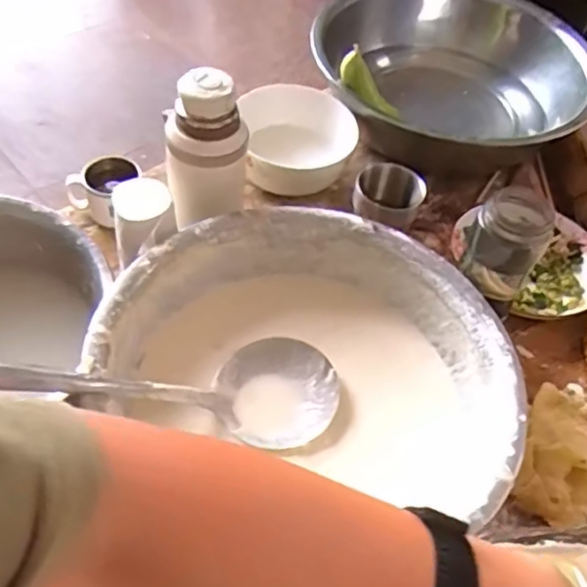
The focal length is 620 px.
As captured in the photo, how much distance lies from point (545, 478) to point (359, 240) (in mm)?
282

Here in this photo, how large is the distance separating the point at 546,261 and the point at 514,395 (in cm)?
28.4

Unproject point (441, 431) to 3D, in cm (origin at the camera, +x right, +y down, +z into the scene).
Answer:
(12.7, 11.8, 53.1)

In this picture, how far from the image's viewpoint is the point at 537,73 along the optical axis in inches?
34.55

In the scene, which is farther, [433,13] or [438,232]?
[433,13]

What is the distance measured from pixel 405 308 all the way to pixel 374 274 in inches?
1.86

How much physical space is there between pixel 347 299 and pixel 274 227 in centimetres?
10.7

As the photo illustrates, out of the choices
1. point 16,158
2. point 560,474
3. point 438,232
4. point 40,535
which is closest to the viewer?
point 40,535

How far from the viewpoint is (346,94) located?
792 millimetres

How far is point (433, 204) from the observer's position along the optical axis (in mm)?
811

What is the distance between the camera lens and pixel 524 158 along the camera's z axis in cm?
83.2

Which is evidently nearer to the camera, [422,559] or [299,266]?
[422,559]

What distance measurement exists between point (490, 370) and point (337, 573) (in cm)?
34.8

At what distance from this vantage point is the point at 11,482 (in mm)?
182

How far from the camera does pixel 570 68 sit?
857 mm

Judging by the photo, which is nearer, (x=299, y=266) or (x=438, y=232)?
(x=299, y=266)

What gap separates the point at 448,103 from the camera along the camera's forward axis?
0.929 metres

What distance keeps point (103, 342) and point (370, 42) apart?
627 millimetres

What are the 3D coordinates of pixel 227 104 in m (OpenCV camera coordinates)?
(-0.061, -0.172, 0.575)

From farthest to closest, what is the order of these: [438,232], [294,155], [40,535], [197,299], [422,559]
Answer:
[294,155] → [438,232] → [197,299] → [422,559] → [40,535]

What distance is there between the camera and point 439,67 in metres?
0.915

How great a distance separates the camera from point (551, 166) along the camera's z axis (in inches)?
33.64

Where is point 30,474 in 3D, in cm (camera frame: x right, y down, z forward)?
(-8.0, 5.5, 18.6)
